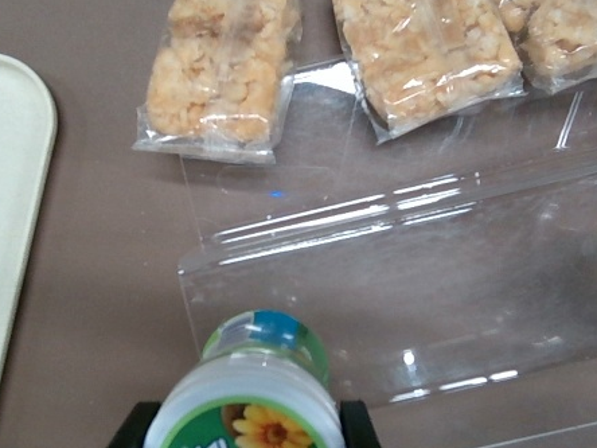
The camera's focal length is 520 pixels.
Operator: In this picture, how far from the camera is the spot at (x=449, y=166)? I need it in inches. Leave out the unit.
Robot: 11.5
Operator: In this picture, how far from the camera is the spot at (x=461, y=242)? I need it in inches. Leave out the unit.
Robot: 11.5
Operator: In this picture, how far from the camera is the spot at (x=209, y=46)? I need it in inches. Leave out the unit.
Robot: 9.8
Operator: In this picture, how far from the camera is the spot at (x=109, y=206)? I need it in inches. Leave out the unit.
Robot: 11.5
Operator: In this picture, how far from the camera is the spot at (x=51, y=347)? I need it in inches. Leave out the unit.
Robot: 11.6
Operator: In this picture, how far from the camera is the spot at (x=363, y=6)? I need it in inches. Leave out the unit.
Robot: 10.3
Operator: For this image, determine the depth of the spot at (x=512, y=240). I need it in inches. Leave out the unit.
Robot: 11.5
